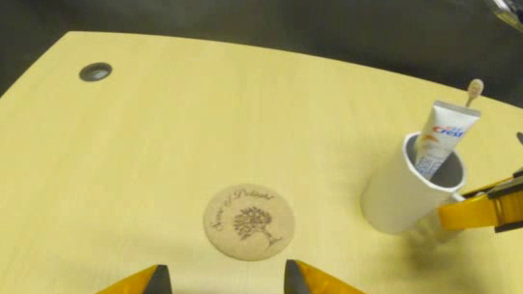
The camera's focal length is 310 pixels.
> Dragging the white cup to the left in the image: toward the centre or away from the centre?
Toward the centre
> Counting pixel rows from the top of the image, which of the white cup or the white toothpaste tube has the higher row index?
The white cup
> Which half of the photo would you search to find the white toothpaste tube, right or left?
Right
